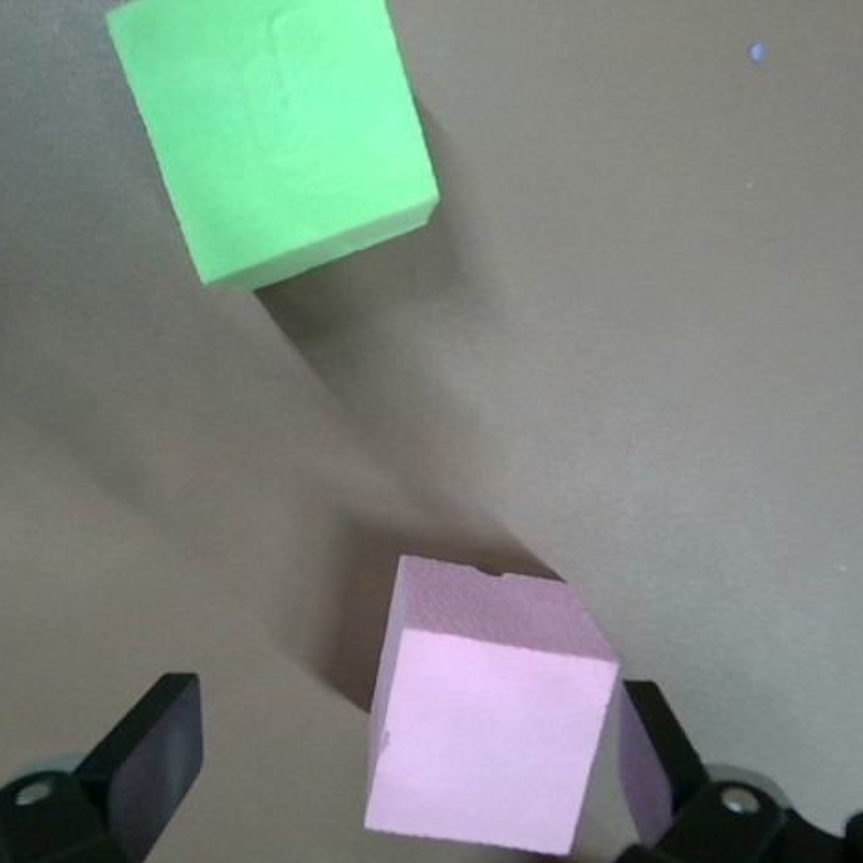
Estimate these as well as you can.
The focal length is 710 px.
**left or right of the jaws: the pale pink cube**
Should be right.

